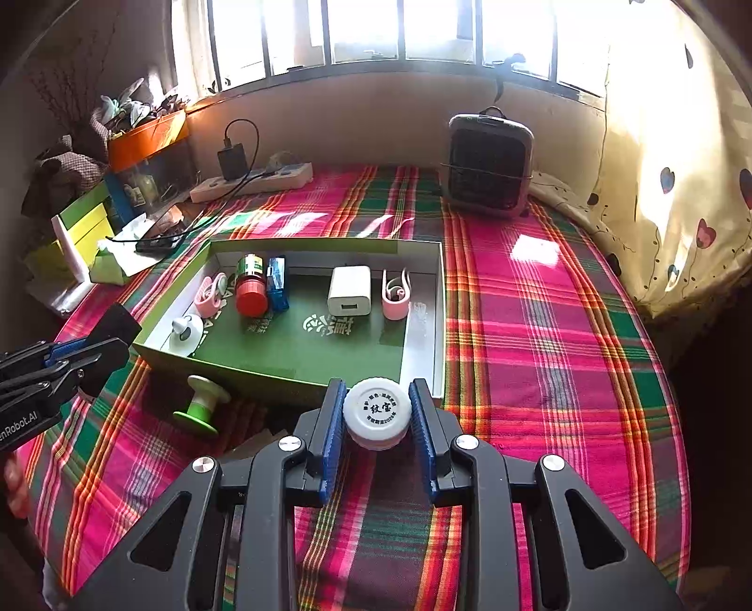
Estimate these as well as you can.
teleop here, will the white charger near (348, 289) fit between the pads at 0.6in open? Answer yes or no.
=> No.
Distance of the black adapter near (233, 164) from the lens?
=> 0.447m.
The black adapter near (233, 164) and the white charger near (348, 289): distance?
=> 0.427m.
